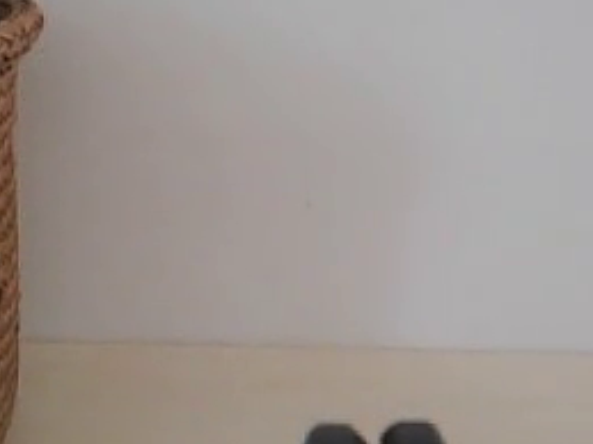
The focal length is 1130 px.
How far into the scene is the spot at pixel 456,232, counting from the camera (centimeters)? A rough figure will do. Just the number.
71
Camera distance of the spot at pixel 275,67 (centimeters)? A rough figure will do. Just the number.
67
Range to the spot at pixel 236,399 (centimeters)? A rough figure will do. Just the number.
69
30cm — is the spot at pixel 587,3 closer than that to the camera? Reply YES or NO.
NO
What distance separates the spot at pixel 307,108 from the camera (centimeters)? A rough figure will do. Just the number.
68
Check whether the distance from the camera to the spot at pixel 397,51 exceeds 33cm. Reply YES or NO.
YES
